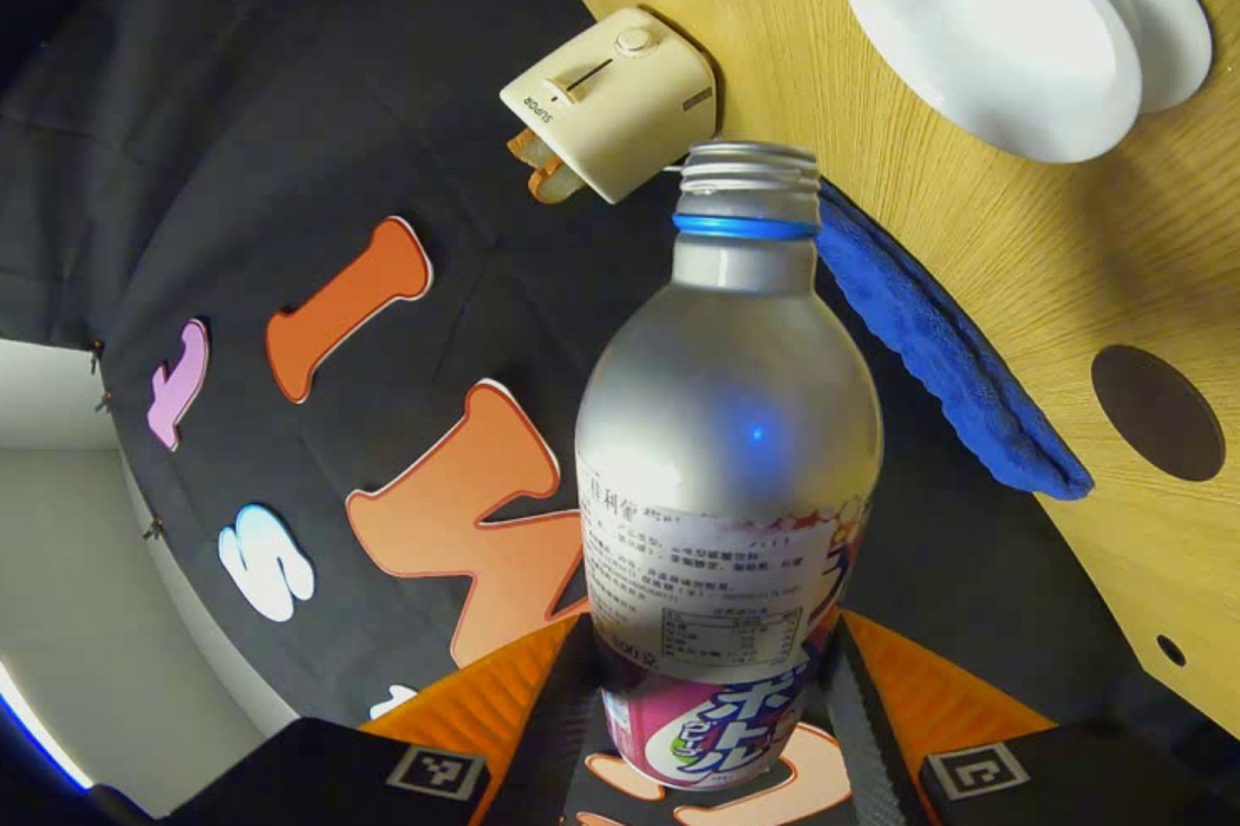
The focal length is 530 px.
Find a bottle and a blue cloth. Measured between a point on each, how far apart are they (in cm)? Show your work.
Bottle: at (726, 431), depth: about 8.2 cm
Blue cloth: at (987, 401), depth: about 34.4 cm
Offset across the image: about 20.1 cm
Depth offset = 34.4 - 8.2 = 26.2 cm
Straight-line distance = sqrt(offset across the image^2 + depth offset^2) = sqrt(20.1^2 + 26.2^2) = 33.0 cm
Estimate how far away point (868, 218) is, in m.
0.36
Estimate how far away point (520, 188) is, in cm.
57.4
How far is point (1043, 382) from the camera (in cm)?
29.5
